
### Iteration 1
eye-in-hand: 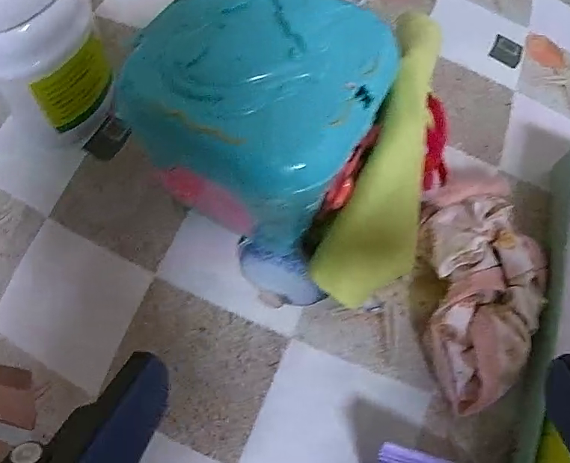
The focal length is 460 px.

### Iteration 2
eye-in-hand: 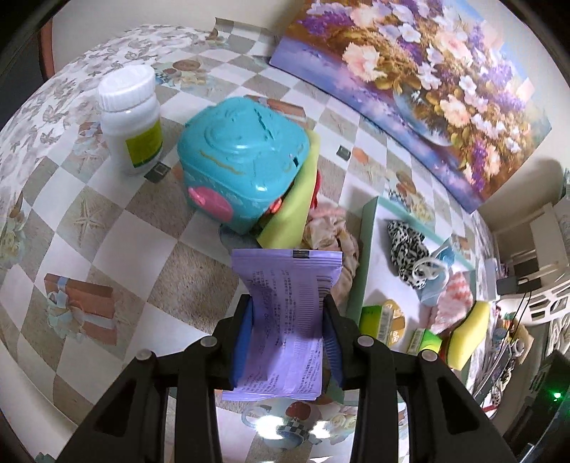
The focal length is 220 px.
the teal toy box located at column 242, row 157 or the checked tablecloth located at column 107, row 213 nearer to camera The teal toy box.
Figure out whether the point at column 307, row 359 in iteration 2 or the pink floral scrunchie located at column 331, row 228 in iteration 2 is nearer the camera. Looks like the point at column 307, row 359 in iteration 2.
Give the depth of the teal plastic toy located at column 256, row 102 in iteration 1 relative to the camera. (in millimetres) Its depth is about 130 millimetres.
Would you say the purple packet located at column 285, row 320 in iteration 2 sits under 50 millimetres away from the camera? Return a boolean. False
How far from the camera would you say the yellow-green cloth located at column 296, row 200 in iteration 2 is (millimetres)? About 170 millimetres from the camera.
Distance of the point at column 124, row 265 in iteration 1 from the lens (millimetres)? I'd estimate 201 millimetres.
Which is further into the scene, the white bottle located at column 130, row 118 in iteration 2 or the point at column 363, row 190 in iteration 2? The point at column 363, row 190 in iteration 2 is more distant.
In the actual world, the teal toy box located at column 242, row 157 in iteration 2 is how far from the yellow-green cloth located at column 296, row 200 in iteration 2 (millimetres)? It's about 61 millimetres.
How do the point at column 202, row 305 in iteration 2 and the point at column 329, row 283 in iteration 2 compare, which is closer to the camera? The point at column 329, row 283 in iteration 2, by the look of it.
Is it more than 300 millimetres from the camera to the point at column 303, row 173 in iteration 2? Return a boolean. False
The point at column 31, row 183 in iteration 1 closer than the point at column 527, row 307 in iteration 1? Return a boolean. False
